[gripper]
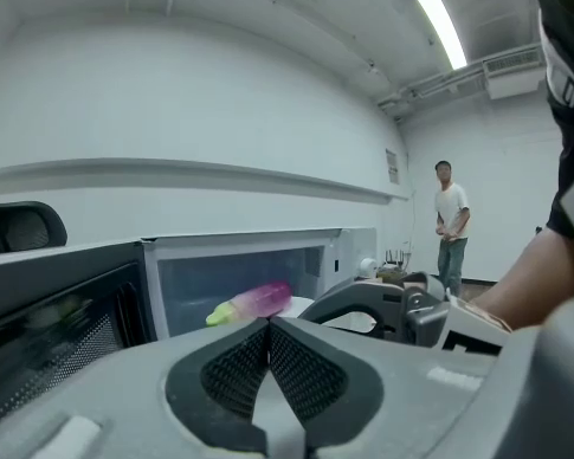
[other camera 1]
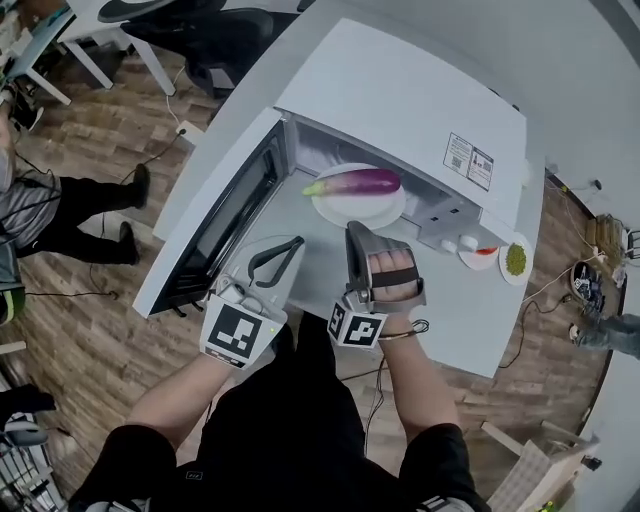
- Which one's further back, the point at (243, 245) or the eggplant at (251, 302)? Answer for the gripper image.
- The point at (243, 245)
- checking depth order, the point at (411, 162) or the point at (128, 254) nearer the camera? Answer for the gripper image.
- The point at (128, 254)
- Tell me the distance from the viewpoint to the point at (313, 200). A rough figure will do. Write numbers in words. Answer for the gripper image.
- One hundred eighty-one centimetres
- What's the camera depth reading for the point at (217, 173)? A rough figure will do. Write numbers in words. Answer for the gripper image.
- One hundred twenty-seven centimetres
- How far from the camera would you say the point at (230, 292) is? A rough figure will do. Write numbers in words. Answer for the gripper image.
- Fifty-one centimetres
